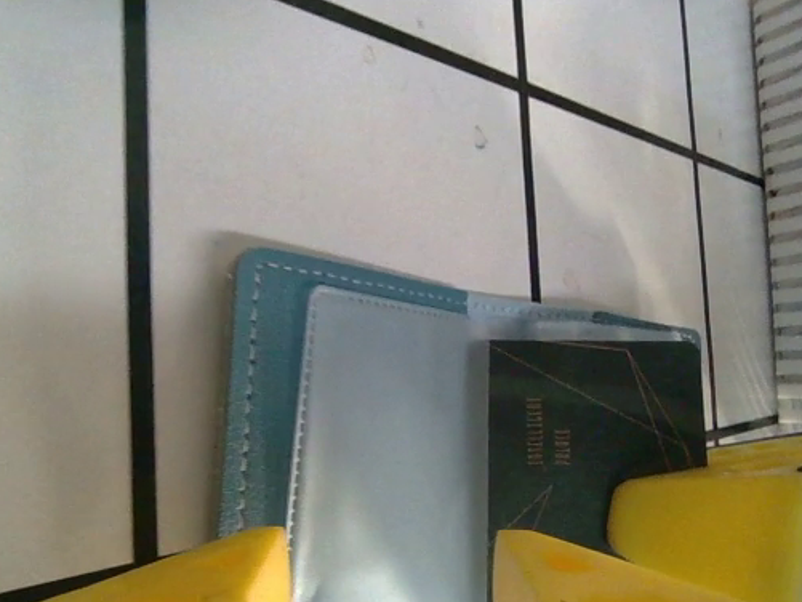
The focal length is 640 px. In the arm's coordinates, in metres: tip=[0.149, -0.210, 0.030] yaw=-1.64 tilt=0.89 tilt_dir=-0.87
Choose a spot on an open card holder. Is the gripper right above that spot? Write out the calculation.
Open card holder: pixel (352, 405)
Going straight down, the gripper lands at: (305, 535)
Error right in the image ≈ 0.009 m
Error up in the image ≈ 0.023 m
Image right, in the arm's axes = (cos(yaw), sin(yaw)) = (cos(-1.64), sin(-1.64)) = (-0.069, -0.998)
Image up, in the arm's axes = (-sin(yaw), cos(yaw)) = (0.998, -0.069)
Move = error right × image right + error up × image up = 0.009 × (-0.069, -0.998) + 0.023 × (0.998, -0.069) = (0.022, -0.011) m
New position = tip + move = (0.149, -0.210) + (0.022, -0.011) = (0.171, -0.221) m
Length of the move = √(0.022² + (-0.011)²) = 0.025 m
Lined up (within 0.02 m)? 0.025 ≥ 0.02, so no
